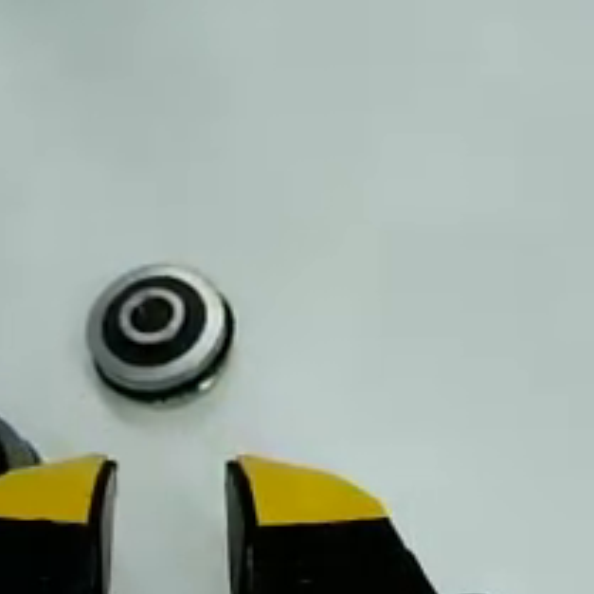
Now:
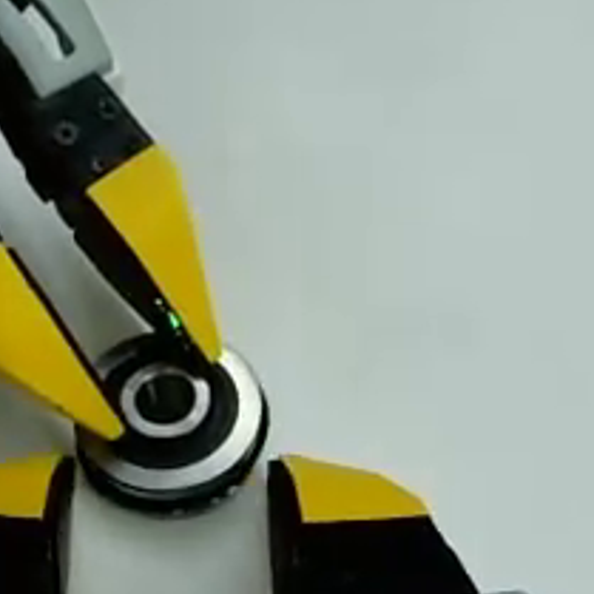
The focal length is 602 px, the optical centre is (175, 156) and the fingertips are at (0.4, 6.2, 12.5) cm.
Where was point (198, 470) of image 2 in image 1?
[180, 363]
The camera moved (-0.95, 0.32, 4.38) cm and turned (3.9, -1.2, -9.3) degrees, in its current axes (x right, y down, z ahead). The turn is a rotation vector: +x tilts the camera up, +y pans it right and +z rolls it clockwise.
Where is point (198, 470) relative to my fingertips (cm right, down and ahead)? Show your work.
Same point in image 1: (180, 363)
Lens distortion: too large to triangulate
Depth by eye: about 11.0 cm
Right of the camera: about 0.5 cm
Down from the camera: about 6.4 cm
Offset = (right, down, depth) - fingertips = (0.5, 6.4, 11.0) - (0.4, 6.2, 12.5) = (0.1, 0.2, -1.5) cm
If I closed now, would that point be between the fingertips? yes
